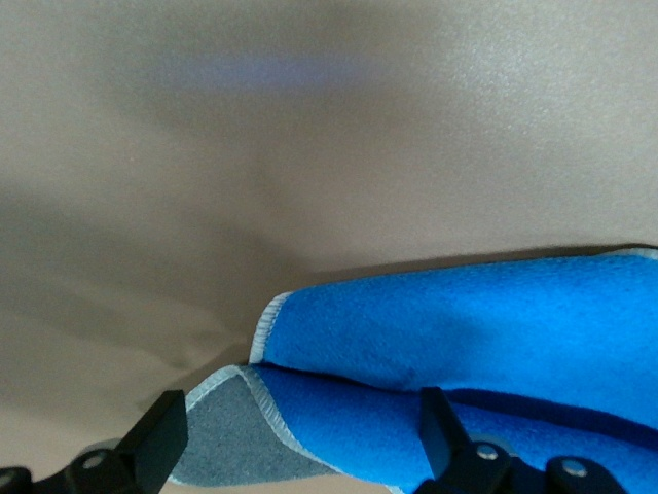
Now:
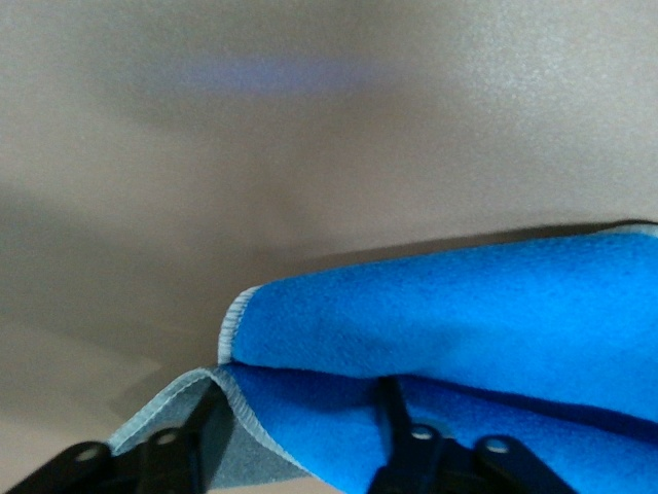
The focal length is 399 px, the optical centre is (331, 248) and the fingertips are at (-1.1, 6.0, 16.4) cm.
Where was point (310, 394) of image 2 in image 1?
[332, 395]
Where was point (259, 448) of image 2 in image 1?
[282, 447]
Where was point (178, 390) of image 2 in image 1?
[209, 388]
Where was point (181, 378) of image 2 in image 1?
[213, 376]
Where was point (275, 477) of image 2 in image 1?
[295, 474]
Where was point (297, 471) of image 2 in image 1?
[317, 470]
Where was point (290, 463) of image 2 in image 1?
[311, 461]
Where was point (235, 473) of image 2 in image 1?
[259, 471]
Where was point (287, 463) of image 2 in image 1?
[308, 462]
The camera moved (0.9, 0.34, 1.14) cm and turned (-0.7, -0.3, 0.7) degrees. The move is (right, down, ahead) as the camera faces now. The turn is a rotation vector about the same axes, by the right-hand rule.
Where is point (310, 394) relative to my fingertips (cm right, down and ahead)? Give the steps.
In image 1: (332, 395)
Lens distortion: small
Without the rotation = (332, 395) rotated by (0.7, 0.3, -0.7) degrees = (336, 389)
Disparity in x = 336 - 310 = 26 px
Pixels from centre = 336 - 331 = 5 px
Depth = (focal length × move right - pixels from centre × move ahead) / disparity = (399 × 0.9 - 5 × 1.14) / 26 = (359.1 - 5.7) / 26 = 353.4 / 26 = 13.6 cm
Right of the camera = (x - centre x) × depth / focal length = (310 - 331) × 13.6 / 399 = -0.7 cm
Down from the camera = (y - centre y) × depth / focal length = (394 - 248) × 13.6 / 399 = 5.0 cm
Offset = (right, down, depth) - fingertips = (-0.7, 5.0, 13.6) - (-1.1, 6.0, 16.4) = (0.4, -1.0, -2.8) cm
Would the fingertips close on that exact spot? maybe
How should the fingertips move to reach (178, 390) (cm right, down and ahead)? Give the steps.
In image 1: (209, 388)
Lens distortion: small
Without the rotation = (209, 388) rotated by (0.7, 0.3, -0.7) degrees = (213, 384)
Disparity in x = 213 - 178 = 35 px
Pixels from centre = 213 - 331 = -118 px
Depth = (focal length × move right - pixels from centre × move ahead) / disparity = (399 × 0.9 - (-118) × 1.14) / 35 = (359.1 - (-134.52)) / 35 = 493.62 / 35 = 14.1 cm
Right of the camera = (x - centre x) × depth / focal length = (178 - 331) × 14.1 / 399 = -5.4 cm
Down from the camera = (y - centre y) × depth / focal length = (390 - 248) × 14.1 / 399 = 5.0 cm
Offset = (right, down, depth) - fingertips = (-5.4, 5.0, 14.1) - (-1.1, 6.0, 16.4) = (-4.3, -1.0, -2.3) cm
Would the fingertips close on that exact spot? maybe
